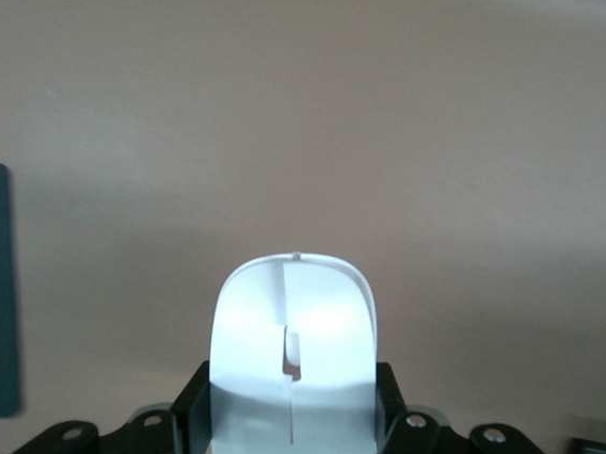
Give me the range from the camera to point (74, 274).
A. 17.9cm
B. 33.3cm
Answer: B. 33.3cm
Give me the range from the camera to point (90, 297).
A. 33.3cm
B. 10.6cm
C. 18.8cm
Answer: A. 33.3cm
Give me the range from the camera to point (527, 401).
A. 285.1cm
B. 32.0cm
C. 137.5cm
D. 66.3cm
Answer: B. 32.0cm
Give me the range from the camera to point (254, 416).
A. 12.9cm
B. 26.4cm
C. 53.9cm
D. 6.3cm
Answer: A. 12.9cm
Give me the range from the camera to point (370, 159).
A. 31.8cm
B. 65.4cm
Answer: A. 31.8cm
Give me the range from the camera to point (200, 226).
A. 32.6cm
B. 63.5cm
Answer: A. 32.6cm
